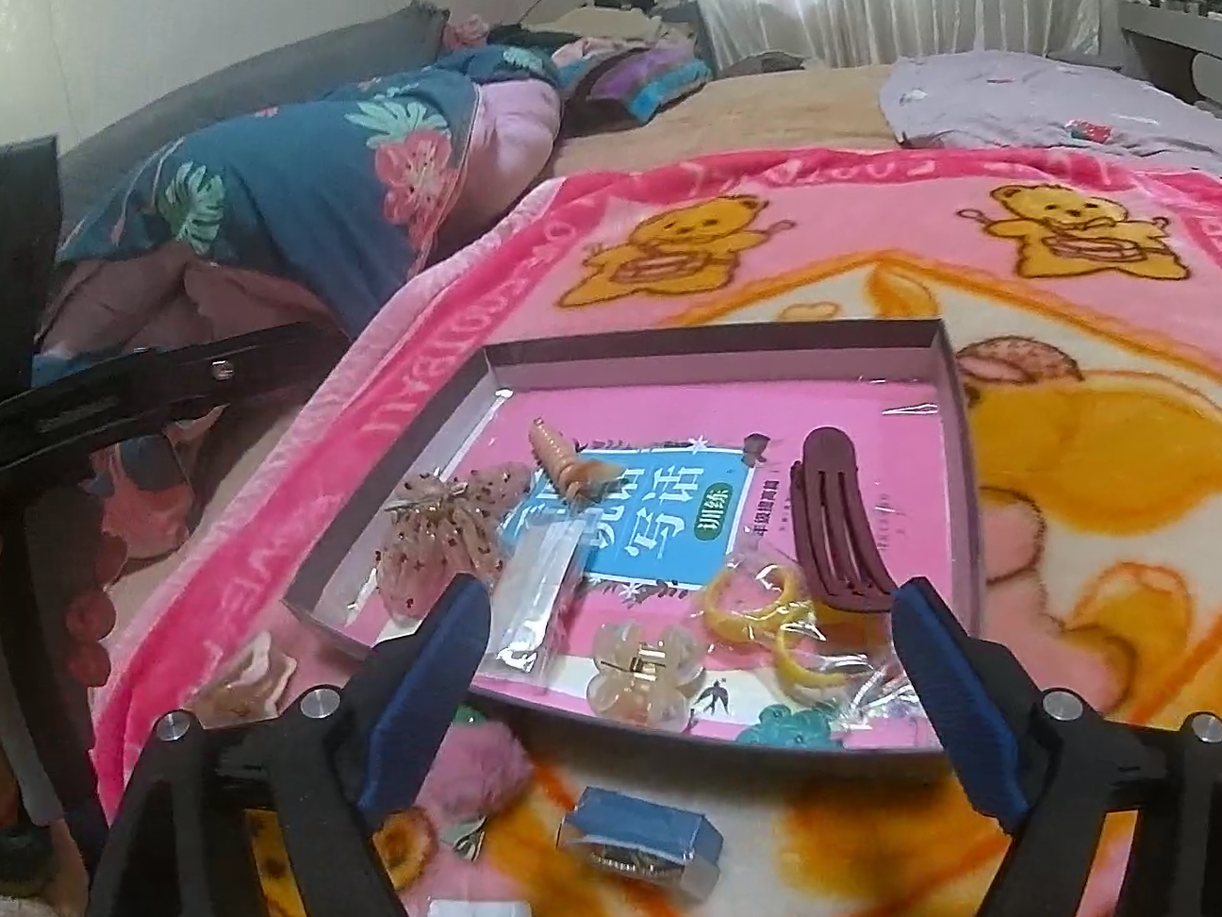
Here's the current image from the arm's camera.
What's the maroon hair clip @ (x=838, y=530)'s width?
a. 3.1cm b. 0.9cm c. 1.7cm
a
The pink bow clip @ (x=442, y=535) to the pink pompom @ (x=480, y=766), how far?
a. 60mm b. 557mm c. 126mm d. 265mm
c
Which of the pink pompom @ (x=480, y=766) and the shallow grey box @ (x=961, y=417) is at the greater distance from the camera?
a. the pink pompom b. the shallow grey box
b
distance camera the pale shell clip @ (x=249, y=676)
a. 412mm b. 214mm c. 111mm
b
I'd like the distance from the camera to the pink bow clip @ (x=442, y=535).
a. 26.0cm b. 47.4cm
a
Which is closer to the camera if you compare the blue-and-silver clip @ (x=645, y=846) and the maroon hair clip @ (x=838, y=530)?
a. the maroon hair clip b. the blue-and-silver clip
b
